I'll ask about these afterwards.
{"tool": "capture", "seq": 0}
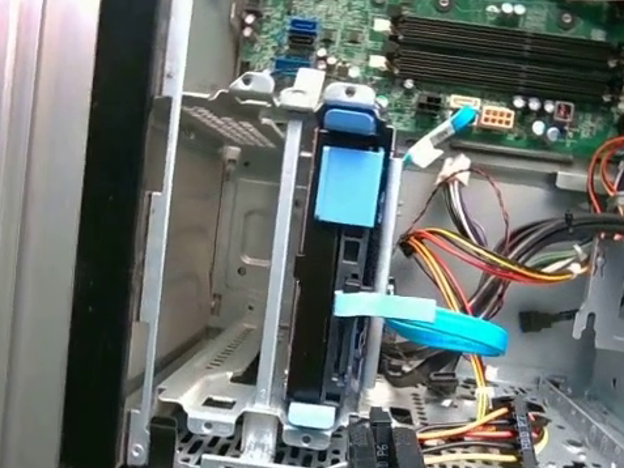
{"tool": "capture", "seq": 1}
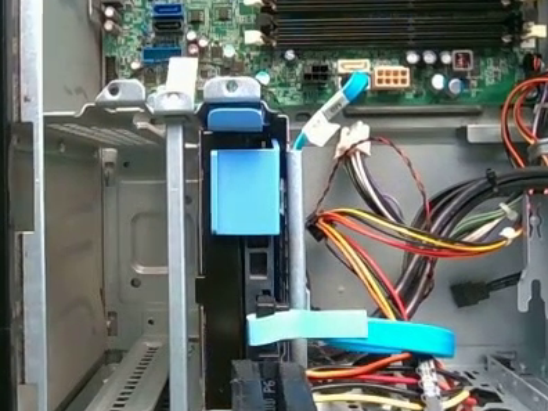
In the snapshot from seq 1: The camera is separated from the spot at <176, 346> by 172mm.
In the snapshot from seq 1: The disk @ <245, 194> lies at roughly 167mm from the camera.
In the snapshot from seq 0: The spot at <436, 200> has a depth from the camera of 328mm.
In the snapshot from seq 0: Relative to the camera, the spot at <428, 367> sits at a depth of 268mm.
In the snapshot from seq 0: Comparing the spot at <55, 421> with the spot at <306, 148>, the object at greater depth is the spot at <55, 421>.
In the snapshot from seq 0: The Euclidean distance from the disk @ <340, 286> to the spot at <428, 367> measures 108mm.
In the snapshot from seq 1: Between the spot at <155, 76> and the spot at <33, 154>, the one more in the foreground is the spot at <33, 154>.
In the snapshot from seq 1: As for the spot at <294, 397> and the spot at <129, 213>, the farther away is the spot at <129, 213>.
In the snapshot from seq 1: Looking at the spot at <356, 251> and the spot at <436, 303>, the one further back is the spot at <436, 303>.
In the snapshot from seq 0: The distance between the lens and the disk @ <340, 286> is 187mm.
